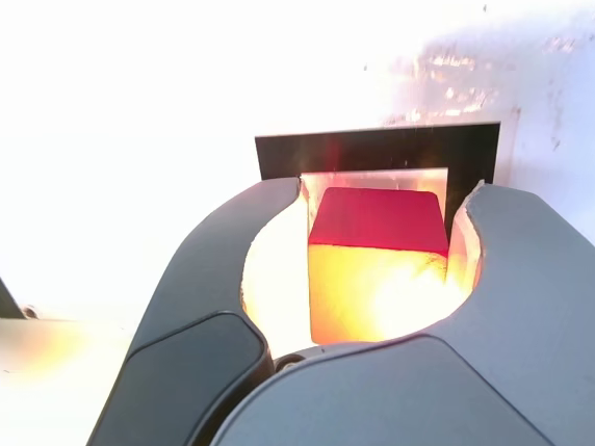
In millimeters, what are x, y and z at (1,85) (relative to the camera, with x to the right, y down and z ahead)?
(-130, -60, 179)

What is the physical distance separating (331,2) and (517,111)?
0.263 feet

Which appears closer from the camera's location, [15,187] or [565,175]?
[565,175]

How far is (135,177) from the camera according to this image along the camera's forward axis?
192 mm

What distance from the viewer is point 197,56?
0.159m

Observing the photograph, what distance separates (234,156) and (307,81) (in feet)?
0.150

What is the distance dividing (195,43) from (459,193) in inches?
4.85

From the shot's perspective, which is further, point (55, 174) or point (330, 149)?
point (55, 174)

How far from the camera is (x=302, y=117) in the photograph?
0.541 feet

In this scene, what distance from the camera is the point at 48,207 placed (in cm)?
21.0

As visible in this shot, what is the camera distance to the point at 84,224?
0.695 feet

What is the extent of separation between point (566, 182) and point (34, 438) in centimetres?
41.7

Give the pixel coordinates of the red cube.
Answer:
(376, 262)

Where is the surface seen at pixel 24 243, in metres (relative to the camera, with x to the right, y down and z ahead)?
(-0.151, 0.011, 0.226)

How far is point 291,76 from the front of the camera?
157mm

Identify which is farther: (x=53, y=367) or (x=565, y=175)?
(x=53, y=367)

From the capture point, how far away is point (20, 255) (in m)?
0.231

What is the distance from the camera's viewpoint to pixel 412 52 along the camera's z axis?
0.478 feet
